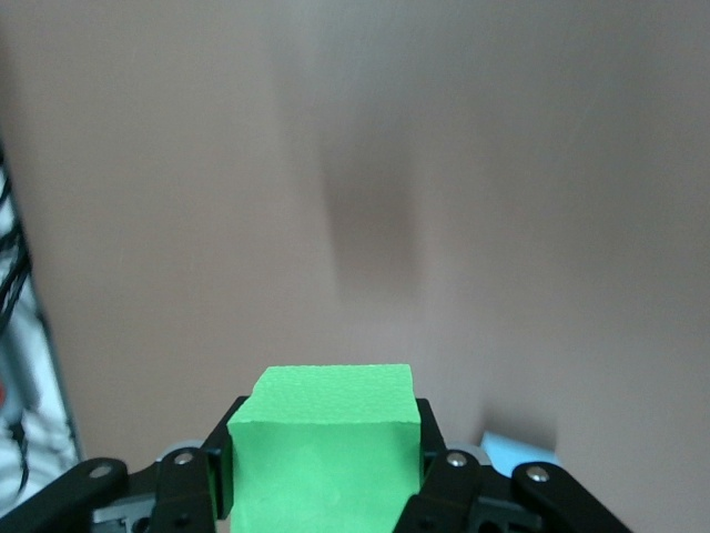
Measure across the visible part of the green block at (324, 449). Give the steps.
Actual span ≈ 5.3 cm
Edges: (235, 451), (420, 447)
Apparent span = √((420 − 235)² + (451 − 447)²) = 185 px
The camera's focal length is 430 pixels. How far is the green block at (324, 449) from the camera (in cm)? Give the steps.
Distance = focal length × actual span / apparent span = 430 × 5.3 / 185 = 12.3 cm
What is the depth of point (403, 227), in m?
0.332
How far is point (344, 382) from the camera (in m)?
0.151
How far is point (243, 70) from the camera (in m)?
0.329
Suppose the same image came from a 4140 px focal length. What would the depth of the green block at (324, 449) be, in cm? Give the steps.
Distance = focal length × actual span / apparent span = 4140 × 5.3 / 185 = 118.6 cm
